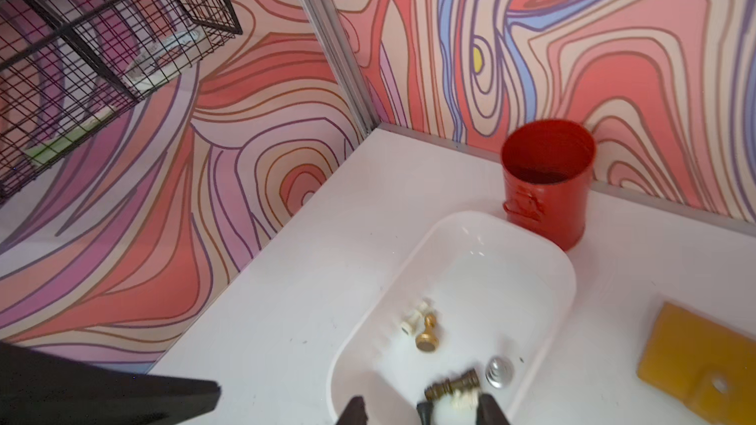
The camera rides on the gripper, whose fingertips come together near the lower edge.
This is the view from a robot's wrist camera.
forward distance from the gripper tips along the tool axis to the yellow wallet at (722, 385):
13.0 cm
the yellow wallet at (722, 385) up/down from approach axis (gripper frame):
down 14.9 cm
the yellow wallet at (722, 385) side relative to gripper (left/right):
right
